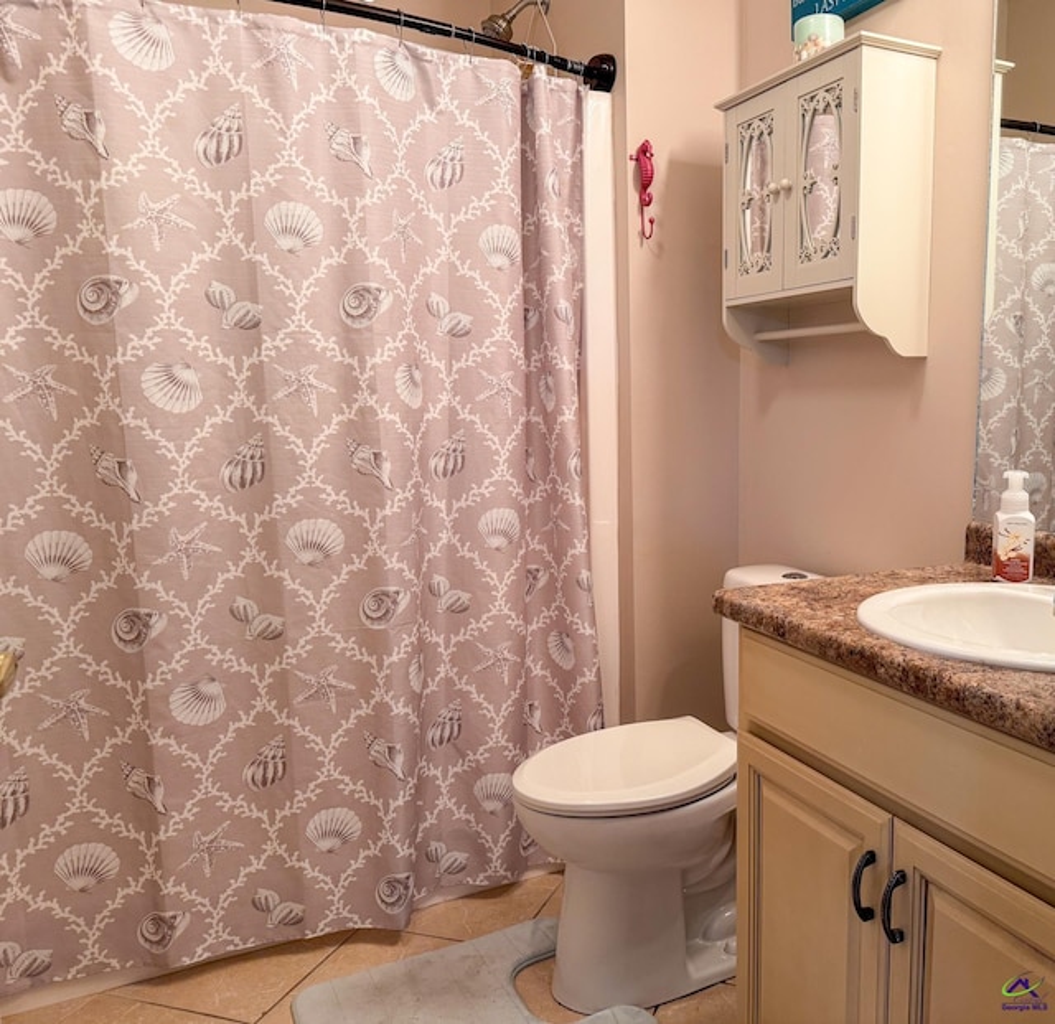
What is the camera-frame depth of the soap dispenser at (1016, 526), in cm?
136.5
